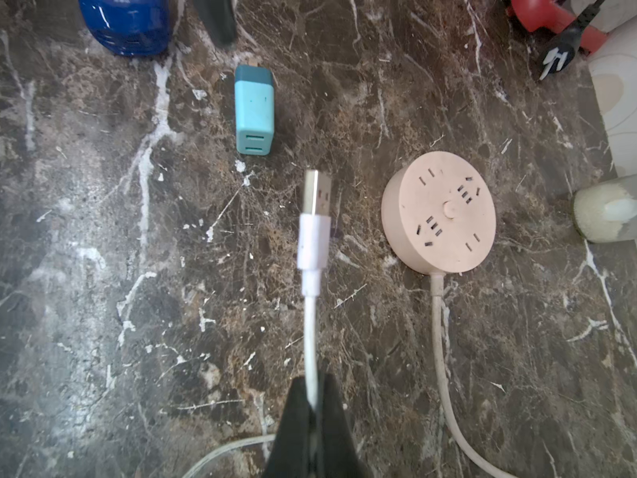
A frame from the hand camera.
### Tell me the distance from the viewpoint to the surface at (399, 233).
223 millimeters

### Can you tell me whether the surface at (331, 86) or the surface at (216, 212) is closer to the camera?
the surface at (216, 212)

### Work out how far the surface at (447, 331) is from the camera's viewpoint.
247 millimeters

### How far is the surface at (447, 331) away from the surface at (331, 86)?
237 millimeters

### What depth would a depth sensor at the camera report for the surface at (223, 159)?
210 millimeters

